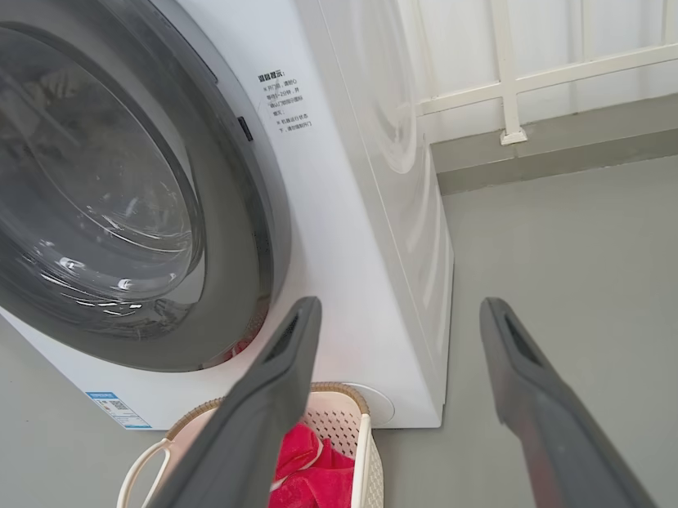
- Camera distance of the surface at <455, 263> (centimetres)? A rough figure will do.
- Roughly 86 centimetres from the viewpoint.
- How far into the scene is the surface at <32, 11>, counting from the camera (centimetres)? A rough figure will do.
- I'd estimate 31 centimetres.
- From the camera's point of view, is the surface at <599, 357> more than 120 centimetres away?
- No.
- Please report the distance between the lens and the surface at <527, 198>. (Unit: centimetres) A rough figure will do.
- 96 centimetres.
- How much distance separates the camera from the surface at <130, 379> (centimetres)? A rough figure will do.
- 65 centimetres from the camera.
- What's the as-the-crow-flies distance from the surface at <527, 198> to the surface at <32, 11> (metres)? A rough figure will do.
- Estimated: 0.96 metres.
